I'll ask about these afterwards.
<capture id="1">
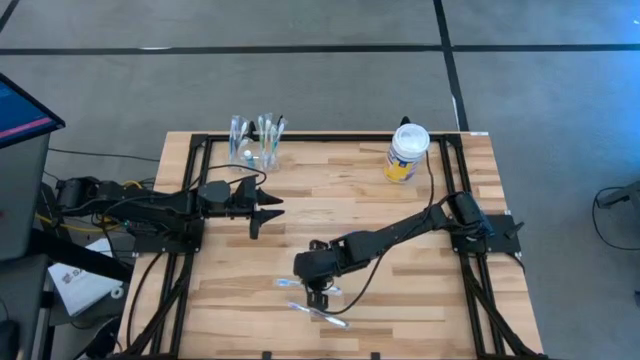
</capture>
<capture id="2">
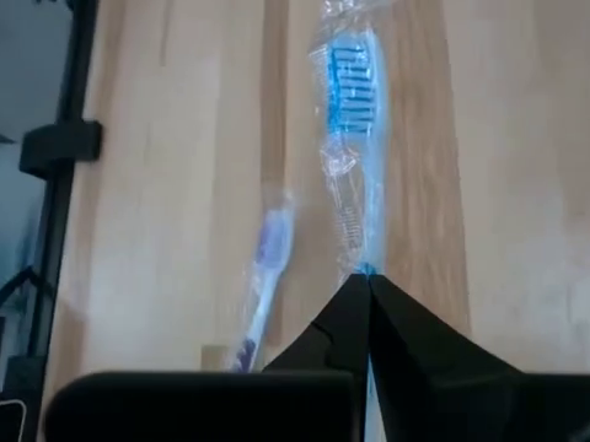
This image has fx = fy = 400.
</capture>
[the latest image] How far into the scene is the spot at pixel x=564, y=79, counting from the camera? 7.2 in.
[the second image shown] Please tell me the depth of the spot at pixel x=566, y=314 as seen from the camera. 6.3 in.
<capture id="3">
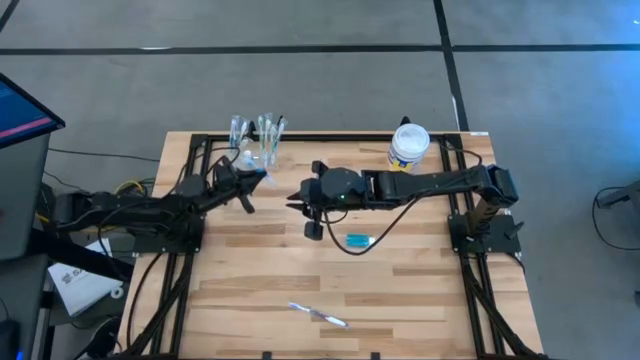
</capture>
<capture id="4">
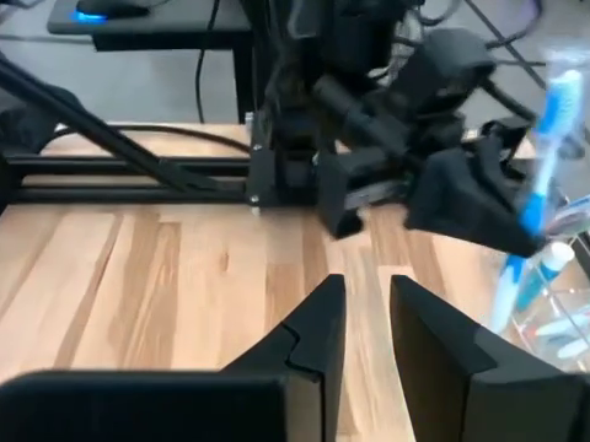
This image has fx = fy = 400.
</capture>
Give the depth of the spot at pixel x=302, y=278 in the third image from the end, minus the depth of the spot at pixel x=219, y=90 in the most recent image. -79.8 in.
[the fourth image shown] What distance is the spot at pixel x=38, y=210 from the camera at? 20.6 in.
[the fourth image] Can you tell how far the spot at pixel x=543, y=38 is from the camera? 124.5 in.
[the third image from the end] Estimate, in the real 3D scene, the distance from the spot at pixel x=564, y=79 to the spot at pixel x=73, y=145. 11.1 in.
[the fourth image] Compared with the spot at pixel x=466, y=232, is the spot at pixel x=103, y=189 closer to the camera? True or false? False.
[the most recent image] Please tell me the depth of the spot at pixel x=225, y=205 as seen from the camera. 21.1 in.
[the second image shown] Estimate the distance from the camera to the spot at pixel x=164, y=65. 10.3 in.
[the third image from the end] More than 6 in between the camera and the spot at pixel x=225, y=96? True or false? True.
